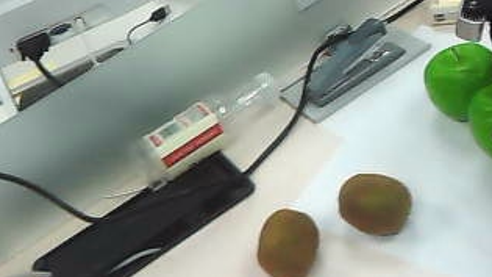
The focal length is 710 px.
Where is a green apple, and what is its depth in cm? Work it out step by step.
Location: (464, 68)
Endpoints: (434, 105), (485, 48)
Size in pixels = sqrt((485 - 434)^2 + (105 - 48)^2) = 76 px
True size ≈ 7.9 cm
Depth = focal length * true size / size in pixels = 710 * 7.9 / 76 = 73.8 cm
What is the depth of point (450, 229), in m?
0.683
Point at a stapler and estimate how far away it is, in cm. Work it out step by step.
Location: (363, 53)
Endpoints: (336, 45), (360, 80)
Size in pixels = sqrt((360 - 336)^2 + (80 - 45)^2) = 42 px
True size ≈ 5.3 cm
Depth = focal length * true size / size in pixels = 710 * 5.3 / 42 = 89.6 cm
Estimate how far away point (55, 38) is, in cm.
94.3
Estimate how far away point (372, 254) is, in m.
0.691
